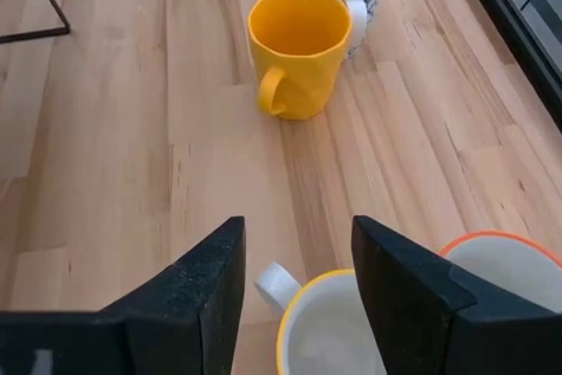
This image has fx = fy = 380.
Measured at the fingertips, my distance to the yellow-rimmed white mug near (335,328) is 16 cm.
In gripper coordinates, the offset from the fingertips to the orange-rimmed mug near (501,275) is 13 cm right, 9 cm down and 10 cm forward.
